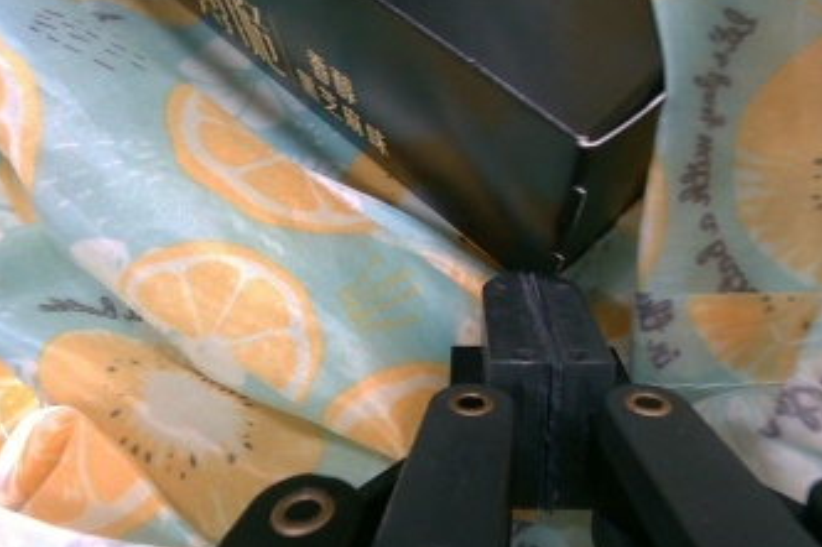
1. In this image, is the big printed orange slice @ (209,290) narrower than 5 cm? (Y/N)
Y.
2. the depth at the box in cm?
8.8
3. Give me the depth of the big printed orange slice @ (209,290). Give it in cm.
11.6
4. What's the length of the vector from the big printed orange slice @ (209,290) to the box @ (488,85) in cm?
7.4
